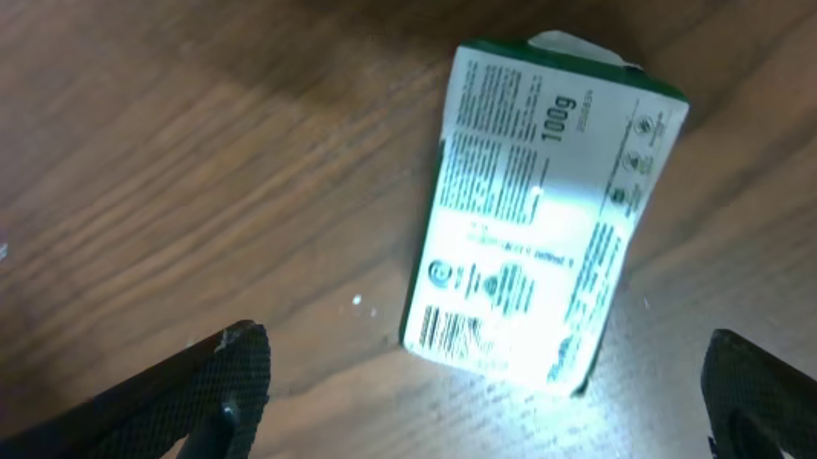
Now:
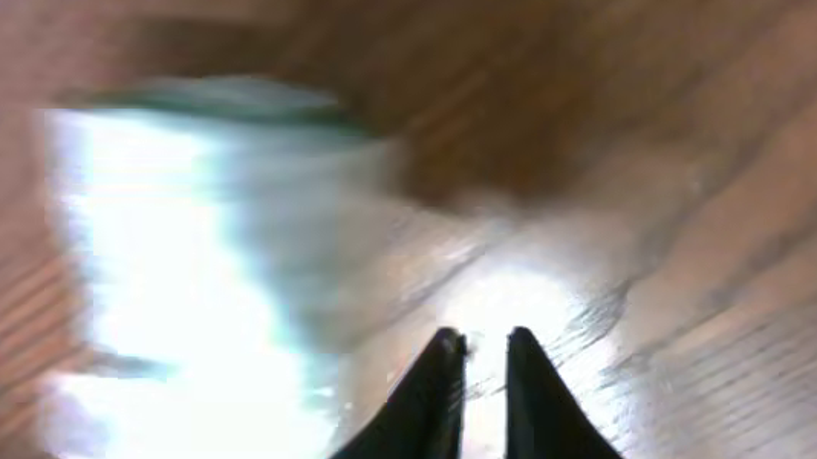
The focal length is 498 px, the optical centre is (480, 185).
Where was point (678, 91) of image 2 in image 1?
[658, 47]
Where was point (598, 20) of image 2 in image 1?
out of view
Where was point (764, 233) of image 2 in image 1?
[726, 170]
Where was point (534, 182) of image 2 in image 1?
hidden
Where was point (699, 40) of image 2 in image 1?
[676, 6]
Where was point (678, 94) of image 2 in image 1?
[658, 50]
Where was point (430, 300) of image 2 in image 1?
hidden
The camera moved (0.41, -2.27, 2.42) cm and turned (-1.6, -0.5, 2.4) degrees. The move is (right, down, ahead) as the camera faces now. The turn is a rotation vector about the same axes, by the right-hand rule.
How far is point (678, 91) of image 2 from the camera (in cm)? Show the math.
Match in image 1: (658, 47)
Lens distortion: small
Without the rotation = (658, 47) rotated by (1.6, 0.5, -2.4) degrees = (658, 24)
Disparity in y = 24 - 91 = -67 px
Pixels from centre = 24 - 185 = -161 px
Depth = (focal length * move down - pixels from centre * move ahead) / disparity = (498 * (-2.27) - (-161) * 2.42) / (-67) = (-1130.46 - (-389.62)) / (-67) = -740.84 / (-67) = 11.1 cm
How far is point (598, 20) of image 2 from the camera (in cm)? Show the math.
Match in image 1: out of view, so can't triangulate
Estimated depth ~ 10.8 cm
